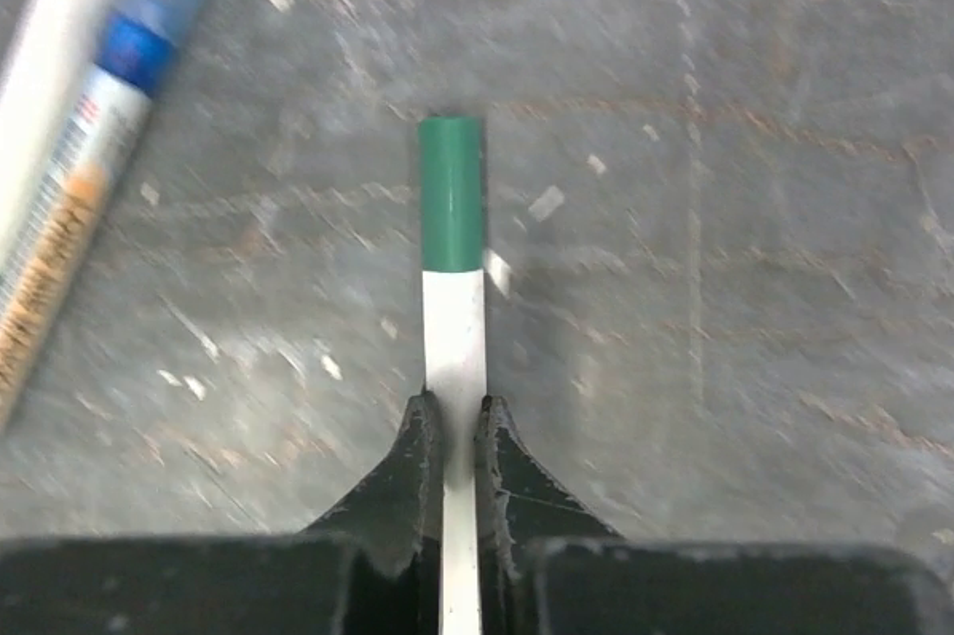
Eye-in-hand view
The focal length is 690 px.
The length of the green cap at <449, 134> is about 0.030 meters.
The real width of the green cap at <449, 134> is roughly 0.012 meters.
The green cap at <449, 134> lies at roughly 0.134 meters from the camera.
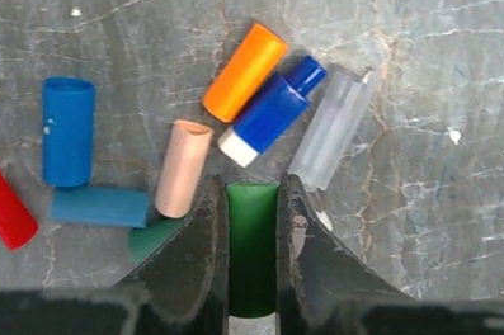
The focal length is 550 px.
The length of the blue cap at <66, 90> is about 0.033 meters.
The real width of the blue cap at <66, 90> is roughly 0.015 meters.
The blue cap at <66, 90> lies at roughly 0.160 meters from the camera.
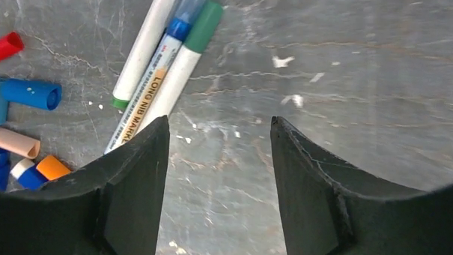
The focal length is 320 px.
The length of the dark blue pen cap at <34, 93> is about 0.035 meters.
The real width of the dark blue pen cap at <34, 93> is roughly 0.016 meters.
The dark blue pen cap at <34, 93> lies at roughly 0.198 meters from the camera.
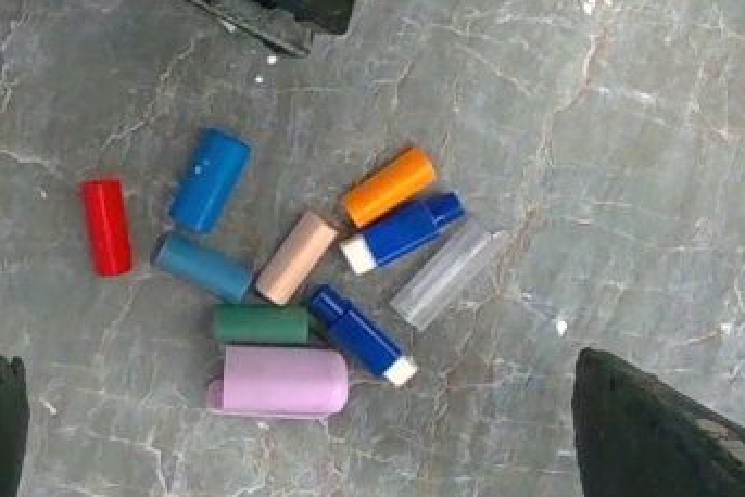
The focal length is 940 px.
The real width of the lilac cap at <283, 383> is roughly 0.022 meters.
The red cap at <105, 207> lies at roughly 0.295 meters from the camera.
